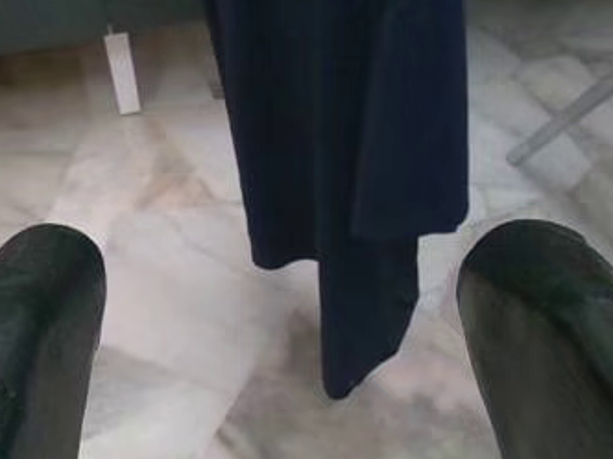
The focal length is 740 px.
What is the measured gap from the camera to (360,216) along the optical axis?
499mm

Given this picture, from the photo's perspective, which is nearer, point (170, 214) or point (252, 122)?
point (252, 122)

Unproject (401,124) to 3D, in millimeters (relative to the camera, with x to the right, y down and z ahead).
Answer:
(56, -62, 449)

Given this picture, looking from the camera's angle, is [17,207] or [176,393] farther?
[17,207]

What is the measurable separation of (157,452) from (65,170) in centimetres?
55.7

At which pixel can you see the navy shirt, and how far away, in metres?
(325,30), 0.467 metres

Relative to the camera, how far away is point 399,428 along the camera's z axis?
86.9 centimetres

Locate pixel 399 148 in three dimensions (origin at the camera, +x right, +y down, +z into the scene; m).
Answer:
(0.056, -0.049, 0.460)

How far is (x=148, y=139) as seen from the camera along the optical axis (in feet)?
4.12

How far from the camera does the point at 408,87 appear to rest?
0.43 metres

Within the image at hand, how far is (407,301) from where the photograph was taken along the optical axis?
69.7 centimetres

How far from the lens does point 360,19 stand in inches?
17.73

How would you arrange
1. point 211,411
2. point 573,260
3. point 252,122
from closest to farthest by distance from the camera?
point 573,260 < point 252,122 < point 211,411

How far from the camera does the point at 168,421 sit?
871mm

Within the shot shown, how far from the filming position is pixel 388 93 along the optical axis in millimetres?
438

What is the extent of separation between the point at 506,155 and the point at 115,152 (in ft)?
2.09

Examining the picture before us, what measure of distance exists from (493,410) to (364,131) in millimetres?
379

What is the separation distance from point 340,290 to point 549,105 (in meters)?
0.79
